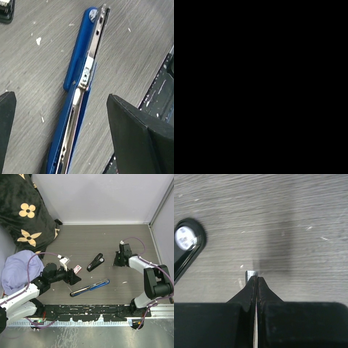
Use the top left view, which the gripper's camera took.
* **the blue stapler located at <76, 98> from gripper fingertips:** 0.118 metres
